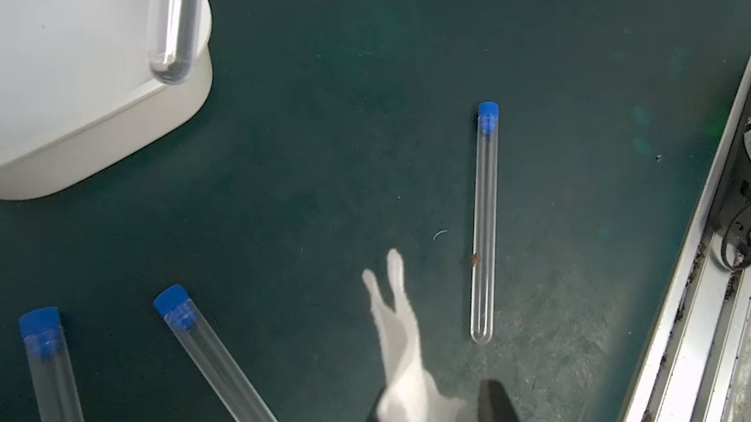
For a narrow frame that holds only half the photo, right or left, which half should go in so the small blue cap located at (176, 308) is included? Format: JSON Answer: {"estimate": "left"}
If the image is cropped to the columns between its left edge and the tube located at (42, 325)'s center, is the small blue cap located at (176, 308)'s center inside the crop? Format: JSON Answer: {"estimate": "no"}
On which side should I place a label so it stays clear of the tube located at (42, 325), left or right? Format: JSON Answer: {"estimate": "right"}
